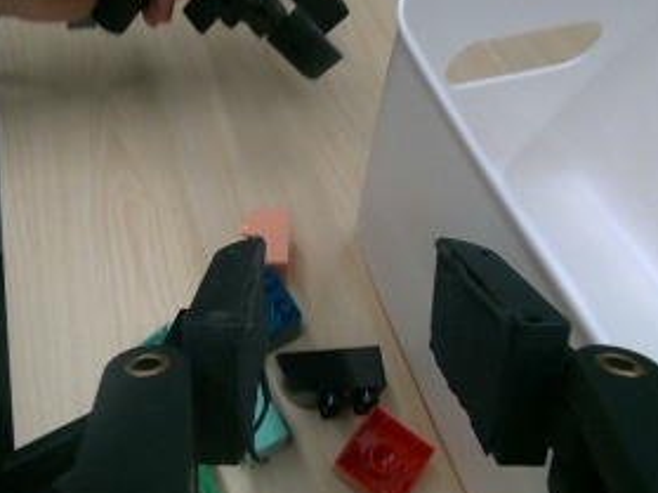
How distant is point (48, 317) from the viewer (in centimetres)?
25.6

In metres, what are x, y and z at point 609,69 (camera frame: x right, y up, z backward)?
(0.147, 0.093, -0.273)

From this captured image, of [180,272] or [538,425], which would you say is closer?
[538,425]

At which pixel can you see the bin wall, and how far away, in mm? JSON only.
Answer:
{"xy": [420, 199], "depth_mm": 183}

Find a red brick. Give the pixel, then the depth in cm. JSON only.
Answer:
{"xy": [385, 458], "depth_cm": 22.4}

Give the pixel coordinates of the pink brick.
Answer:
(272,232)

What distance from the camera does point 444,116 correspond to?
0.152 metres

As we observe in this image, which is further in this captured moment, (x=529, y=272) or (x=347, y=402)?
(x=347, y=402)

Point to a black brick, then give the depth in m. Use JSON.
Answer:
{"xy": [333, 380], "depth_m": 0.224}

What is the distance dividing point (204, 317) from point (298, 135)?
0.915ft

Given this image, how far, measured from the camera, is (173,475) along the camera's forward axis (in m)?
0.050

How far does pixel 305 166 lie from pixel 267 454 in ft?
0.575

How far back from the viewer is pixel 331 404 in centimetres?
22.6

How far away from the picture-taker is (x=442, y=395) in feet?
0.717

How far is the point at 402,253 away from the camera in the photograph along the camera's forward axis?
8.61 inches

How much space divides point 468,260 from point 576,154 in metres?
0.265

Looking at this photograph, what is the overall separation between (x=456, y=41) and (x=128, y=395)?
0.673 feet

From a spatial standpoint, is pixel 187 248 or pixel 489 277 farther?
pixel 187 248

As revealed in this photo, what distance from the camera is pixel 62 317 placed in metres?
0.256

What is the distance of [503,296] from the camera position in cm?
7.9

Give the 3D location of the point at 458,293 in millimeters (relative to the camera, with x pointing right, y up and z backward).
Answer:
(22, -8, -89)
